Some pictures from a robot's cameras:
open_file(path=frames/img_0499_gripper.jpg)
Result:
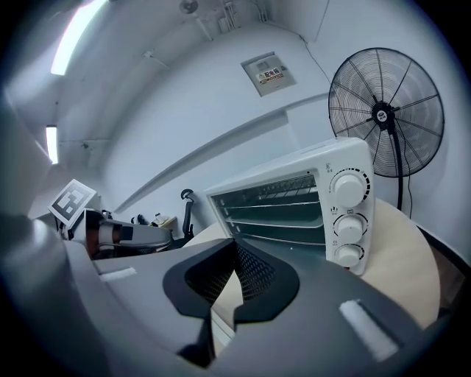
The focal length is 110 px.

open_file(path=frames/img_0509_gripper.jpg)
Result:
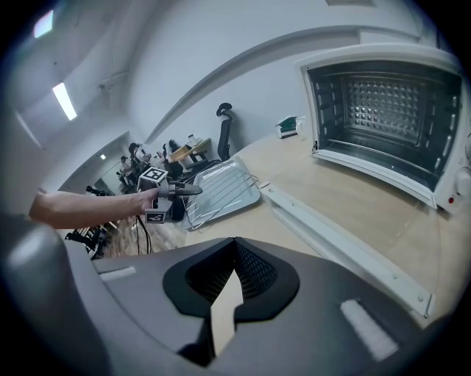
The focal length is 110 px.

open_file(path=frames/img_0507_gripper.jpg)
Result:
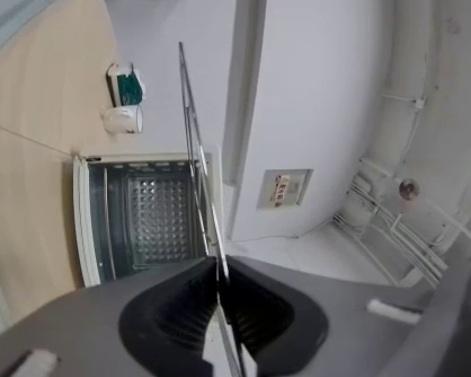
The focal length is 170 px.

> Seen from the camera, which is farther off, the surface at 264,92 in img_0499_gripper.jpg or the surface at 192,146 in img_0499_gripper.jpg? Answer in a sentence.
The surface at 192,146 in img_0499_gripper.jpg is deeper.
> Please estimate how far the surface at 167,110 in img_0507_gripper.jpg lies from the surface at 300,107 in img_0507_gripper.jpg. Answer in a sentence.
The distance is about 1005 millimeters.
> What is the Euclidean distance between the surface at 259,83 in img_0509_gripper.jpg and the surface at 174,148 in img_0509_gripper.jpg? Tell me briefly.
~2188 millimeters
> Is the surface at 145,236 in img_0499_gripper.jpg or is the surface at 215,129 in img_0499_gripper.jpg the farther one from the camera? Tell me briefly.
The surface at 215,129 in img_0499_gripper.jpg, I'd say.
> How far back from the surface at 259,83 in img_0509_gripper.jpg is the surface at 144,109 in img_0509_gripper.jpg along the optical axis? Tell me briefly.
Looks like 925 millimeters.
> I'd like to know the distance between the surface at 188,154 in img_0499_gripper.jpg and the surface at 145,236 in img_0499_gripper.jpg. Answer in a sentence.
I'd say 1362 millimeters.
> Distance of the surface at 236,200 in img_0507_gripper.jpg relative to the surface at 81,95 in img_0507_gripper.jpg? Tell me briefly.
Around 1394 millimeters.
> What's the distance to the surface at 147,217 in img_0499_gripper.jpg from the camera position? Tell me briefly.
About 2003 millimeters.
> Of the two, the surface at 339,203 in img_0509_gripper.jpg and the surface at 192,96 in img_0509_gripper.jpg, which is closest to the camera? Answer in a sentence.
It looks like the surface at 339,203 in img_0509_gripper.jpg is nearer.
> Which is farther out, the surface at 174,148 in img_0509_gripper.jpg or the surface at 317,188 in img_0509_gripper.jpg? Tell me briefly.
Farther: the surface at 174,148 in img_0509_gripper.jpg
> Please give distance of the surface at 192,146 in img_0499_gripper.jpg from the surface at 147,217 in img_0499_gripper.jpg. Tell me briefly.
Roughly 1943 millimeters.
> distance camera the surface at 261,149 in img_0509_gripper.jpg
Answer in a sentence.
I'd estimate 499 millimeters.
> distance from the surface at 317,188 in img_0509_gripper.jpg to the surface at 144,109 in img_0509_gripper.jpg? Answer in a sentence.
It's about 3283 millimeters.
